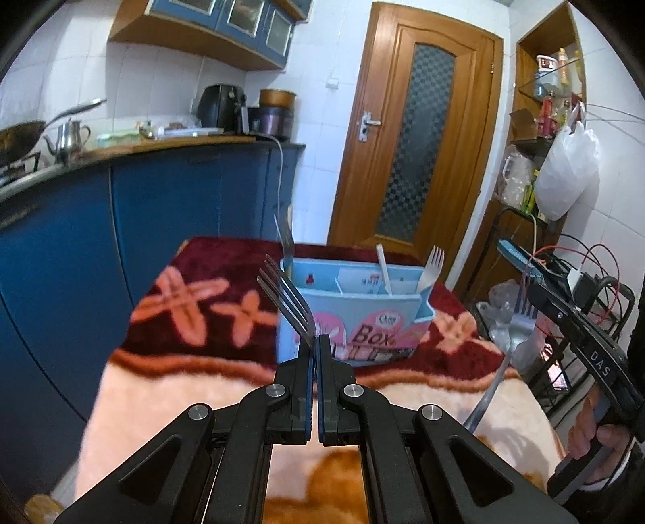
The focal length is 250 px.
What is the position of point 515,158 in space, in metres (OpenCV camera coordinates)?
(1.003, -0.597, 0.853)

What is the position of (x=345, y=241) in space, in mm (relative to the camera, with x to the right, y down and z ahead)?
(181, -219, 1573)

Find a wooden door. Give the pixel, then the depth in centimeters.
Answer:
[419,161], 124.2 centimeters

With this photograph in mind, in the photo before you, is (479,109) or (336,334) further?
(479,109)

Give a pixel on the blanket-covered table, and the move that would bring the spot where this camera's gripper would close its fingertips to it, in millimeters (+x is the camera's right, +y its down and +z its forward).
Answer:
(182, 363), offset (-150, 62, 105)

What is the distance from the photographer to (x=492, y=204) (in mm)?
1054

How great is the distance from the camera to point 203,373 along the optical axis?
234 mm

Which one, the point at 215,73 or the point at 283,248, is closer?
the point at 283,248

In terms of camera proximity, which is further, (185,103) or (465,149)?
(465,149)

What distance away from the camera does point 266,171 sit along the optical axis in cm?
116.4

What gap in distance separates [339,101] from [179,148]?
107.7 cm

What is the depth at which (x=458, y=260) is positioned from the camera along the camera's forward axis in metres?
1.411

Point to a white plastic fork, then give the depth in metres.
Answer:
[431, 268], 0.298 metres

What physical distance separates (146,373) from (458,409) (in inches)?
14.41

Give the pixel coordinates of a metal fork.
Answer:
(286, 296)

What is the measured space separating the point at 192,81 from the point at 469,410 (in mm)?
1645

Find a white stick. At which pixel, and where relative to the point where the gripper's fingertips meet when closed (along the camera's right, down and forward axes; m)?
(384,273), offset (0.081, -0.037, 0.161)

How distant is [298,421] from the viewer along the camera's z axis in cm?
6.7

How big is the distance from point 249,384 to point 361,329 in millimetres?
133

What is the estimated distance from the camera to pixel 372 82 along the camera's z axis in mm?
1054

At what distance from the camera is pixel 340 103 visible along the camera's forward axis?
1.243m

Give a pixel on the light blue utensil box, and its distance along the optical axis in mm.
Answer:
[374,323], 254 mm

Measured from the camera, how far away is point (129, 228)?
531 mm
